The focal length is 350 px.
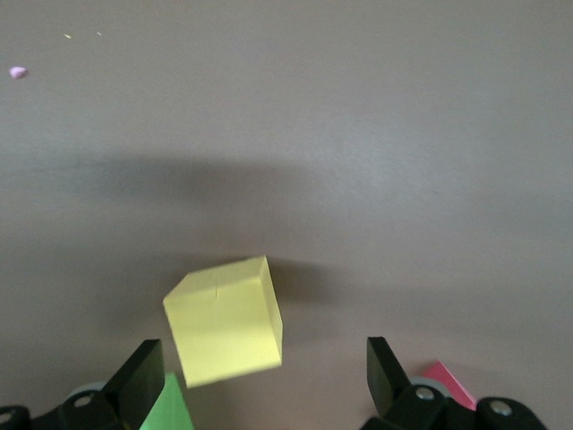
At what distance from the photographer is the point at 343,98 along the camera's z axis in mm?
257

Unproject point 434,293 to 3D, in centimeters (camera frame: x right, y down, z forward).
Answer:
(11.6, 6.1, 27.3)

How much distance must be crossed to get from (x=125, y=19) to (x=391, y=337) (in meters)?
0.316

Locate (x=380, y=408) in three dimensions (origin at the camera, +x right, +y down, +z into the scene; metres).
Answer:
(0.034, 0.071, 0.127)

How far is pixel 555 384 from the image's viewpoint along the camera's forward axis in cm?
28.1

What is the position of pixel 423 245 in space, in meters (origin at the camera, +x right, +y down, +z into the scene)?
(0.105, 0.023, 0.269)

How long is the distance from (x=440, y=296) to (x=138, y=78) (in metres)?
0.286

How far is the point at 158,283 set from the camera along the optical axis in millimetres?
273

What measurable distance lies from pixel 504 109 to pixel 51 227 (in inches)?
14.12

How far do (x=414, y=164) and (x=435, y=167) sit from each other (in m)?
0.016

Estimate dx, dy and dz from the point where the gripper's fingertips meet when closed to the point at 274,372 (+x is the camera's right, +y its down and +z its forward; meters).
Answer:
(-0.001, 0.067, 0.116)

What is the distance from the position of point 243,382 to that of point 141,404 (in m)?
0.170

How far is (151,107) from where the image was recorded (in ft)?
0.848

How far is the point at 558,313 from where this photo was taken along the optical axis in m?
0.274

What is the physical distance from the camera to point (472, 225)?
267 millimetres

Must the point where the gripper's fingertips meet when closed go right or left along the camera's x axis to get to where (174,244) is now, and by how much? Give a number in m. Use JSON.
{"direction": "left", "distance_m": 0.079}

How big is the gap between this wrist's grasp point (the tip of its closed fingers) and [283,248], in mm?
112

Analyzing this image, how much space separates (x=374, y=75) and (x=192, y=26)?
0.454ft

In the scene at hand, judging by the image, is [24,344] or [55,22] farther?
[24,344]

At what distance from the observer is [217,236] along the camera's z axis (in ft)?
0.882

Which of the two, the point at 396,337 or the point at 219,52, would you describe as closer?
the point at 219,52

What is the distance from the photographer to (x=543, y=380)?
28.1 centimetres

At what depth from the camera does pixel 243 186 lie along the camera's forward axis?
0.869ft

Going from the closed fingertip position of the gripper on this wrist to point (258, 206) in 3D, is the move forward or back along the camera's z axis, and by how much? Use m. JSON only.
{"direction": "forward", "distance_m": 0.103}
